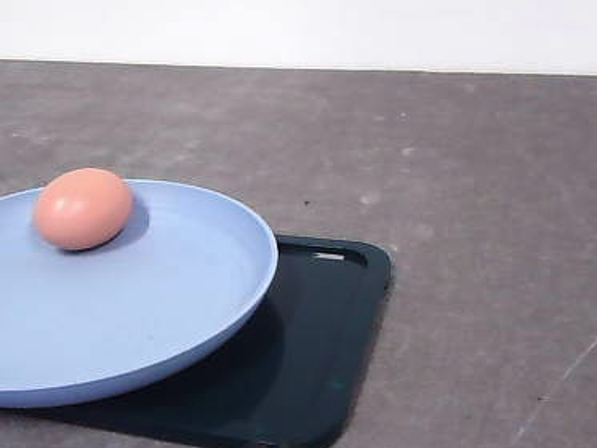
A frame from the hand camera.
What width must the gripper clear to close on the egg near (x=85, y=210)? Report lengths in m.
0.054 metres

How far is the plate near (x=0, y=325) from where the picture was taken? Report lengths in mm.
352 millimetres

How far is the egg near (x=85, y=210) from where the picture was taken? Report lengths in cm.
39.2 centimetres

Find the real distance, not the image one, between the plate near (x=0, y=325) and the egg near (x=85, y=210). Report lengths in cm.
7.9 centimetres

